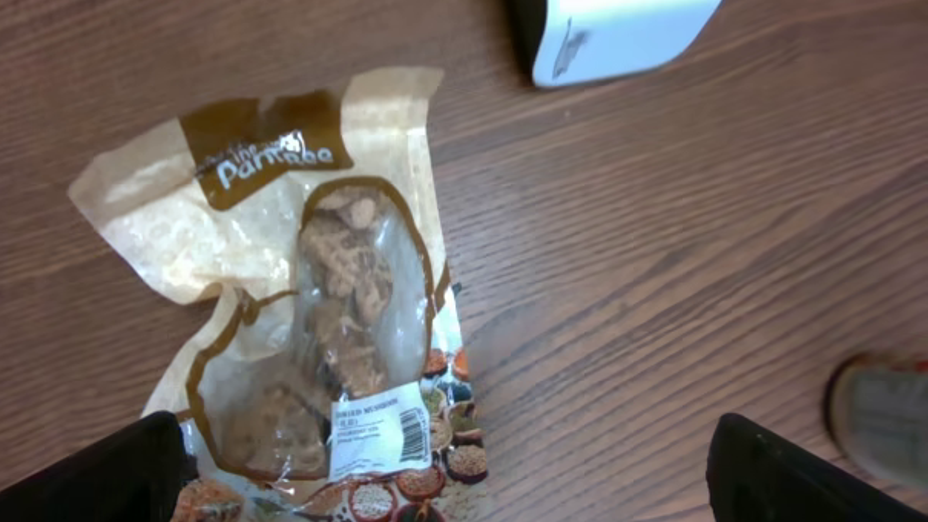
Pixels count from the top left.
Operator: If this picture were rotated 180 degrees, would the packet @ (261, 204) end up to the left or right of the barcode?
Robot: Right
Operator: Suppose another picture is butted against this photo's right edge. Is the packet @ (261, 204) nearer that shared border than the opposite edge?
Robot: No
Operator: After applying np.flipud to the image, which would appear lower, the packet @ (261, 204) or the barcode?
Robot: The packet
